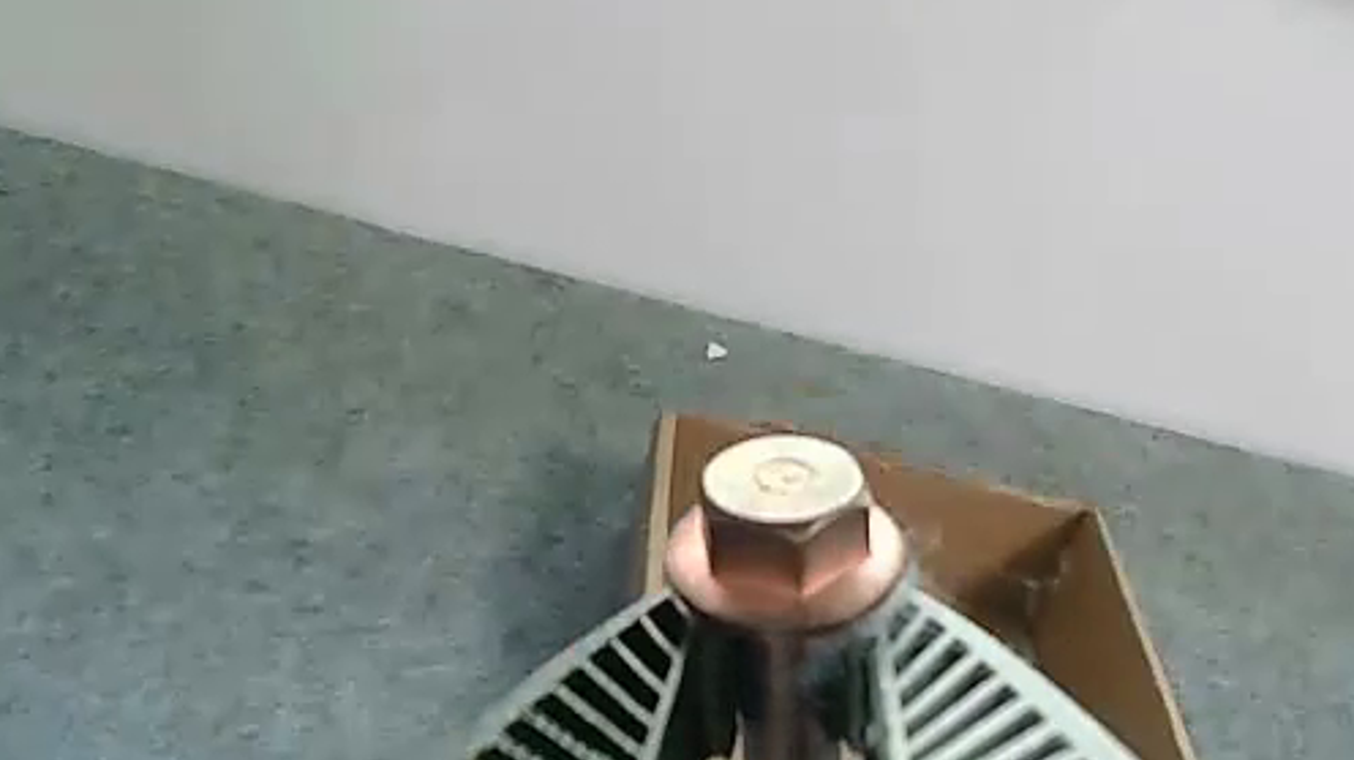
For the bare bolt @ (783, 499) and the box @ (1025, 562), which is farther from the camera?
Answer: box
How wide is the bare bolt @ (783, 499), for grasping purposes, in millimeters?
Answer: 14
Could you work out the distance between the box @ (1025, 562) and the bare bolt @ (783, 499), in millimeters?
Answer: 334
